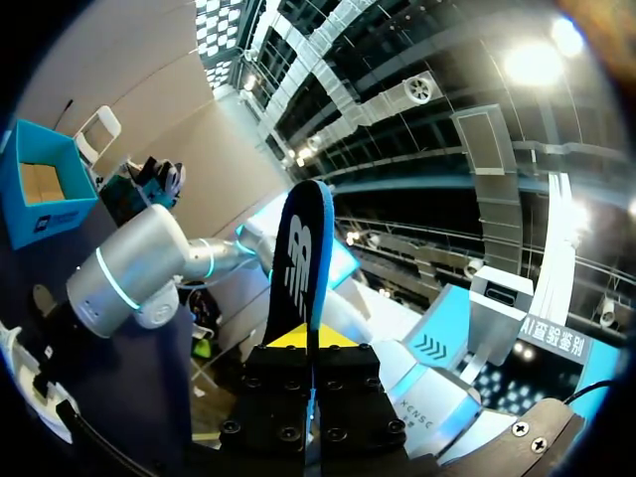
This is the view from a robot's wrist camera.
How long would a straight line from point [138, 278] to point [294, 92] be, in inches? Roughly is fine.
about 227 inches
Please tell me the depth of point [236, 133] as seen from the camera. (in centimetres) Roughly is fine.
about 206 centimetres
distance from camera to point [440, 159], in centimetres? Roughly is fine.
about 364 centimetres
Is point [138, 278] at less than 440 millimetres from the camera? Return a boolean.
true
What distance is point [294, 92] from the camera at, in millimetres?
about 4384 millimetres
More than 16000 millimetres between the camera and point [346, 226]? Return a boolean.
false
